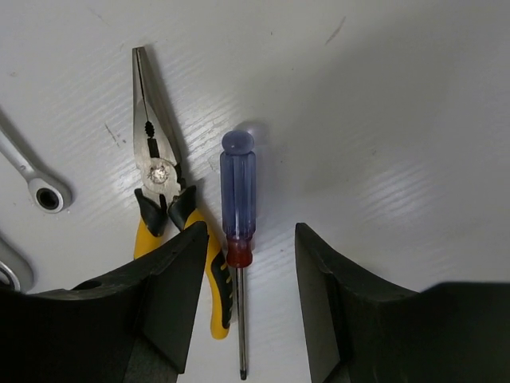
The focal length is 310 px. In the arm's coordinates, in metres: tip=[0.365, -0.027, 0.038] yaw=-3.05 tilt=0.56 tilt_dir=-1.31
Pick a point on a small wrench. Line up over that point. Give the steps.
Small wrench: at (52, 195)
Going straight down, the gripper lands at: (253, 219)
Error right in the picture: about -0.116 m
Error up in the picture: about 0.007 m
Picture right, in the arm's axes = (cos(yaw), sin(yaw)) = (cos(-3.05), sin(-3.05)) = (-0.996, -0.091)
Picture up, in the arm's axes = (-sin(yaw), cos(yaw)) = (0.091, -0.996)
Move = error right * picture right + error up * picture up = -0.116 * (-0.996, -0.091) + 0.007 * (0.091, -0.996) = (0.116, 0.004) m
New position = tip + move = (0.365, -0.027) + (0.116, 0.004) = (0.481, -0.023) m
Length of the move = sqrt(0.116^2 + 0.004^2) = 0.116 m
Already lined up (within 0.02 m)? 0.116 >= 0.02, so no
